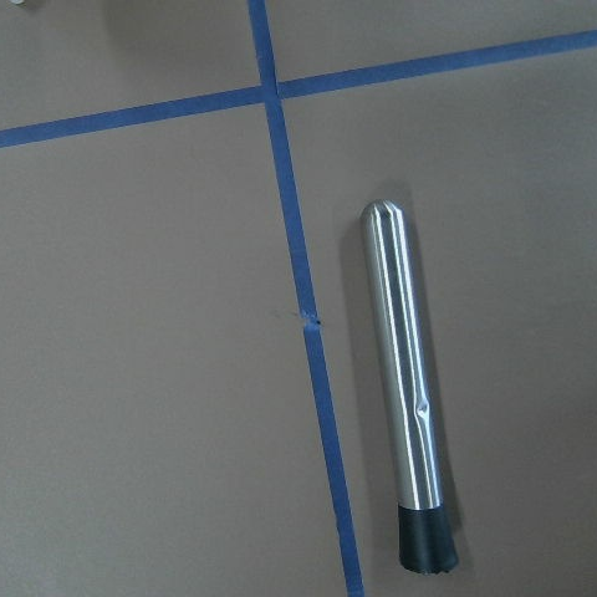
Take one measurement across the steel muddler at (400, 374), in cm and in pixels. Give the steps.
Actual size ≈ 21.2 cm
Opposite edges: (374, 202), (431, 572)
Size in pixels = √((431 − 374)² + (572 − 202)²) = 374 px
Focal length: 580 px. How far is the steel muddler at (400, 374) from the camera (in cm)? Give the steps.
Depth = focal length × actual size ÷ size in pixels = 580 × 21.2 ÷ 374 = 32.9 cm
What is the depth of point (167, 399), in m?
0.345
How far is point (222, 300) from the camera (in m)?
0.343
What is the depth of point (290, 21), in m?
0.338
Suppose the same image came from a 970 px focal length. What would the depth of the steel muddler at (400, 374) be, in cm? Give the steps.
Depth = focal length × actual size ÷ size in pixels = 970 × 21.2 ÷ 374 = 55.0 cm
